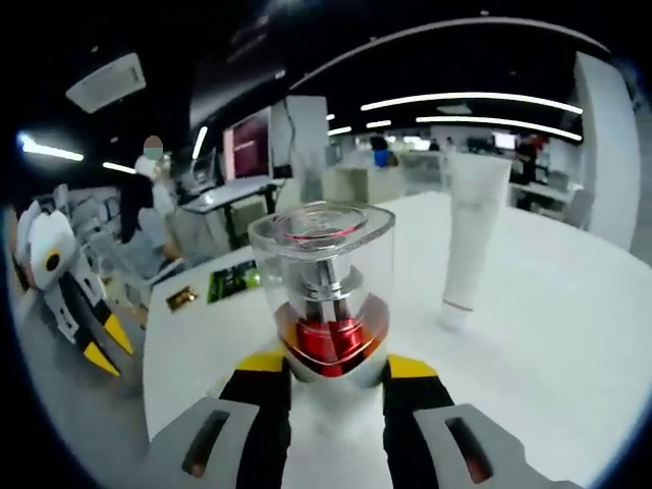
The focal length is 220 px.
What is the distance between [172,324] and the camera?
245 mm

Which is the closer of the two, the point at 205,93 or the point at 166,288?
the point at 166,288

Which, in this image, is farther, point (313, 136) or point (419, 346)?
point (313, 136)

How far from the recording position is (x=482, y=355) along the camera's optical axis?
17.1 centimetres

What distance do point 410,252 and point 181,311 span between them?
0.43 meters

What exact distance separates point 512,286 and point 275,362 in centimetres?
35.0

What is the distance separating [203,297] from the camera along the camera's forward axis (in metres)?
0.31

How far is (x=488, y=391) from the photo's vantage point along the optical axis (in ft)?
0.43

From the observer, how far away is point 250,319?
0.26 m

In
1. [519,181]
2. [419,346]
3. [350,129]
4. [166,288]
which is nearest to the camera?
[419,346]

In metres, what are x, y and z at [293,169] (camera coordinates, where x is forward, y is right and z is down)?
(4.019, -0.916, -1.693)

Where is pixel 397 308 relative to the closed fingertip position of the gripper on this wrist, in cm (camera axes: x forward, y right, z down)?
(13.5, 6.3, 1.3)

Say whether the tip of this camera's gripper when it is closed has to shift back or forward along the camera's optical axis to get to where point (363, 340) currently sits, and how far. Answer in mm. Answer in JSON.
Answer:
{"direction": "back", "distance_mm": 55}

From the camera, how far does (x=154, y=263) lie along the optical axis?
779 millimetres

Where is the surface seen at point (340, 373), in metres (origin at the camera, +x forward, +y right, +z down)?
(0.075, 0.000, 0.046)

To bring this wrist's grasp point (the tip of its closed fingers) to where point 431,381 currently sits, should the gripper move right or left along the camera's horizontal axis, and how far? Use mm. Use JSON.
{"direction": "right", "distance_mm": 28}

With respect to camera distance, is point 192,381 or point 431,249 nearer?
point 192,381

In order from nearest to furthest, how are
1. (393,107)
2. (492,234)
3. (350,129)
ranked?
(492,234) < (393,107) < (350,129)

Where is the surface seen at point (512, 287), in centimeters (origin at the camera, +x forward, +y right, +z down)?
(25.7, 27.3, 5.3)

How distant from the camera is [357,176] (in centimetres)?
349.4

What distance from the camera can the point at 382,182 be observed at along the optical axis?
2.66 meters

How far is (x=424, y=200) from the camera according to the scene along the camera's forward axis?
810mm

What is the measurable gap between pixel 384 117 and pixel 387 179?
2598mm

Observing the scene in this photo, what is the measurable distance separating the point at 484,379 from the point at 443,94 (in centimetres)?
490.9

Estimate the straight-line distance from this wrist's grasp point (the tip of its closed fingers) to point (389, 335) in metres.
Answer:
0.11

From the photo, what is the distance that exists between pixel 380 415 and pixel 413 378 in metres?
0.10

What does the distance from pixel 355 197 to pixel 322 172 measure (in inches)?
30.17
